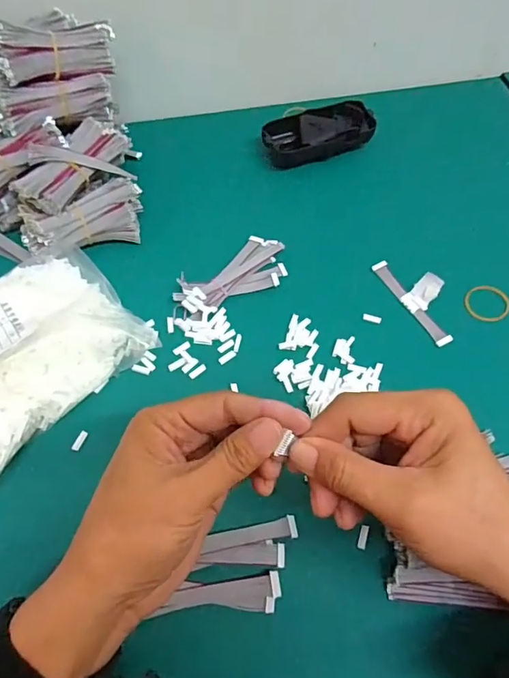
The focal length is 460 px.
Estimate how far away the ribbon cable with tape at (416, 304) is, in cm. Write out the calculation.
Opposite edges: (382, 260), (452, 342)
Real size: about 8.7 cm
Size in pixels = sqrt((452 - 382)^2 + (342 - 260)^2) = 108 px
Distance = focal length * real size / size in pixels = 460 * 8.7 / 108 = 37.1 cm
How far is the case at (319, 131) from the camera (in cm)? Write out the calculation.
Opposite edges: (265, 150), (374, 117)
Real size: about 11.5 cm
Size in pixels = sqrt((374 - 265)^2 + (150 - 117)^2) = 114 px
Distance = focal length * real size / size in pixels = 460 * 11.5 / 114 = 46.4 cm
